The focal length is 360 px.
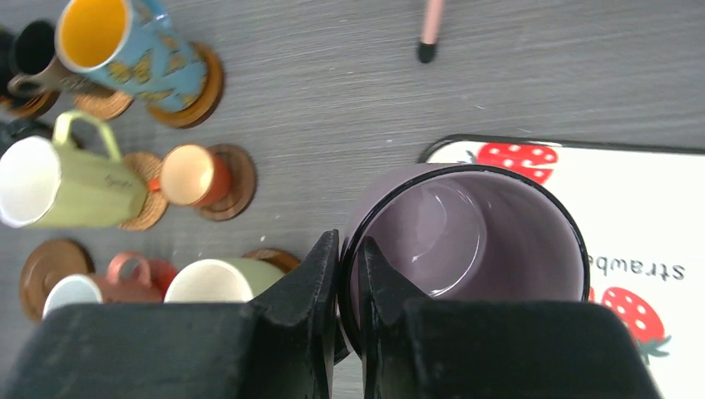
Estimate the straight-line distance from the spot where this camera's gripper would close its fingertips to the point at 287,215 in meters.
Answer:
0.253

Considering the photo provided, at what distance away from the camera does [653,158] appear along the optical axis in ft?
1.020

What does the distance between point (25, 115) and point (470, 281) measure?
61.6 cm

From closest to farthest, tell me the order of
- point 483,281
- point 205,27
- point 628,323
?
point 483,281 < point 628,323 < point 205,27

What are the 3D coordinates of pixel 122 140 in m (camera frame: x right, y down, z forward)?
(-0.299, -0.078, 0.459)

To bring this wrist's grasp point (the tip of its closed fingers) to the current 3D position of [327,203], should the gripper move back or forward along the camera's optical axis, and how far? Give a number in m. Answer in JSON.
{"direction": "forward", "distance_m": 0.234}

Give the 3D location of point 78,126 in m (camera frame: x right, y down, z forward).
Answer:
(-0.372, -0.100, 0.479)

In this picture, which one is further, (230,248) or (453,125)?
(230,248)

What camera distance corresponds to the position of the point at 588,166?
12.73 inches

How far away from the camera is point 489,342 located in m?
0.032

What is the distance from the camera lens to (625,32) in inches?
13.20

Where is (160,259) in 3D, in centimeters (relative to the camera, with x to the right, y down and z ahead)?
(-23.0, 7.0, 42.4)

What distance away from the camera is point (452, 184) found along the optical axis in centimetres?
16.7

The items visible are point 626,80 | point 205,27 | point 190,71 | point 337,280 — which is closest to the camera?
point 337,280

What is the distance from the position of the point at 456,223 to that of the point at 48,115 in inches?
23.15

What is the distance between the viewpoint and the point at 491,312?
3.3 centimetres

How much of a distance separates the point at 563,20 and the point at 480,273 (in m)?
0.313

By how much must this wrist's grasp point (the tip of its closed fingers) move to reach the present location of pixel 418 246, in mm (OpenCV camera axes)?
(35, 6, 30)

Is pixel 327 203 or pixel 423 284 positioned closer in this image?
pixel 423 284

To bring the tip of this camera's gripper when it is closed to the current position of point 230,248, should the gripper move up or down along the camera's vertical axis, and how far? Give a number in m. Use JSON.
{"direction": "down", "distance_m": 0.038}

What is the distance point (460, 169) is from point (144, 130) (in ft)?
1.501

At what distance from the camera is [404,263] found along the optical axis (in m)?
0.181

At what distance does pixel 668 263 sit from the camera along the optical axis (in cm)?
30.2

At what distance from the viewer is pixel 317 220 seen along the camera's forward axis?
384 mm

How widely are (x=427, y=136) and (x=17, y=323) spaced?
22.33 inches

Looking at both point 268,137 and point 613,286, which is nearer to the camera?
point 613,286

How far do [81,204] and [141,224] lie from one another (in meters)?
0.091
